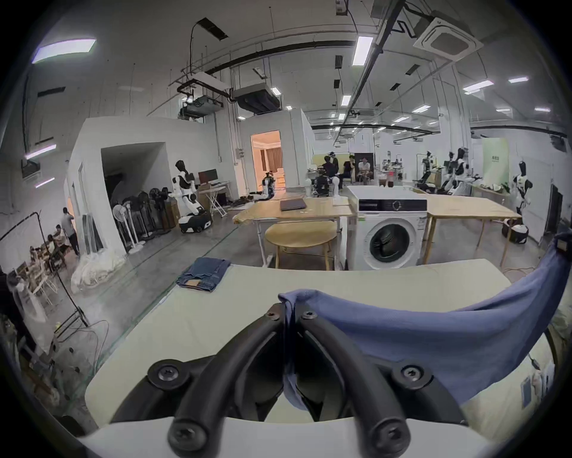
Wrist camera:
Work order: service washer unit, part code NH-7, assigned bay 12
Compare the depth of the spot at (x=269, y=108) and the spot at (x=202, y=197); which is closer to the camera?
the spot at (x=202, y=197)
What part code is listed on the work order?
NH-7
farther from camera: the spot at (x=300, y=234) or the spot at (x=359, y=245)?
the spot at (x=300, y=234)
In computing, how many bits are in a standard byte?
Eight bits
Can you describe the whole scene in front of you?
Two black robot arms reach over a pale table, with a blue-purple cloth held up at the right and a folded dark denim item at the left. Behind the table are a white front-loading washing machine and wooden tables. Several black-and-white robots stand around the large, brightly lit room, and some people are visible in the background.
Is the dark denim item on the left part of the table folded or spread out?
Folded
I'd like to know the distance between the spot at (x=300, y=234) and the spot at (x=269, y=108). I need it in feet.
16.9 feet
For this image, determine the depth of the spot at (x=402, y=240). I need it in feet.
3.8 feet
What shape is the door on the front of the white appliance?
Round
